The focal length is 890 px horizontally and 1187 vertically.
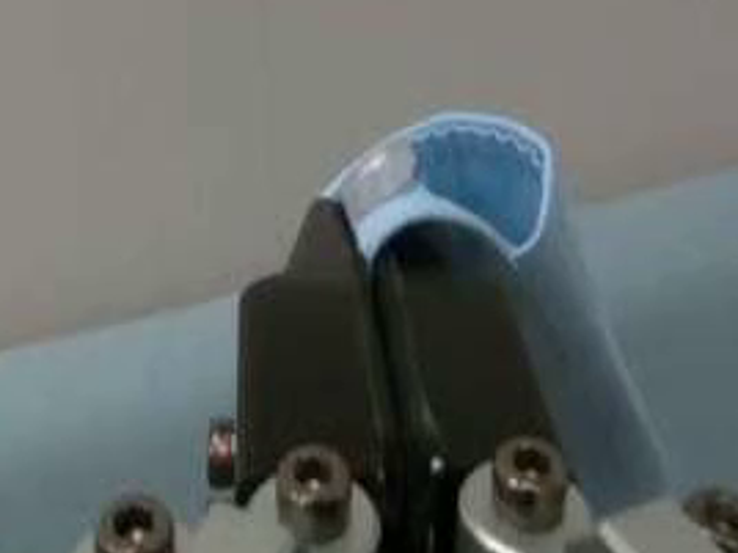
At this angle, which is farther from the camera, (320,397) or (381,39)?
(381,39)

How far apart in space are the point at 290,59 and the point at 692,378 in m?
0.35

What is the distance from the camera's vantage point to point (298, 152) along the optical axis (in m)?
0.69

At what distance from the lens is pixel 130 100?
2.092 feet

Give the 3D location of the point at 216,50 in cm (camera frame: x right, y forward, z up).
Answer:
(-11.4, 65.0, 12.5)

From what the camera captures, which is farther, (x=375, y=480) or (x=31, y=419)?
(x=31, y=419)

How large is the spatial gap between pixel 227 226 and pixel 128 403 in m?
0.14

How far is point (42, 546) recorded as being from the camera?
575 mm

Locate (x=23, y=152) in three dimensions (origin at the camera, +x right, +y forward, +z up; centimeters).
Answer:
(-25.0, 62.0, 6.7)

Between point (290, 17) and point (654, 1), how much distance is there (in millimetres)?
306

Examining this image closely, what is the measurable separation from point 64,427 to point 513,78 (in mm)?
403

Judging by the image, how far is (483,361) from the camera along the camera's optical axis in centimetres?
12.0

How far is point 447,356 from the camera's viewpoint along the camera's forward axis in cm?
12.0

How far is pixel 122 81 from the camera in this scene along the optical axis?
63.2cm

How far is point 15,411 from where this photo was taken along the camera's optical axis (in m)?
0.57

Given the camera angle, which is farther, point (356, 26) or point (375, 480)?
point (356, 26)

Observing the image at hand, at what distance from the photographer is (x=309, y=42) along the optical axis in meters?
0.67

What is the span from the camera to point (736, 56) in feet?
2.61

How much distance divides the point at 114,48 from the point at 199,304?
0.15m

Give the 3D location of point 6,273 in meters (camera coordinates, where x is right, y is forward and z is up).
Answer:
(-0.269, 0.635, 0.001)

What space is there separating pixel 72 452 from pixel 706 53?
0.57 m
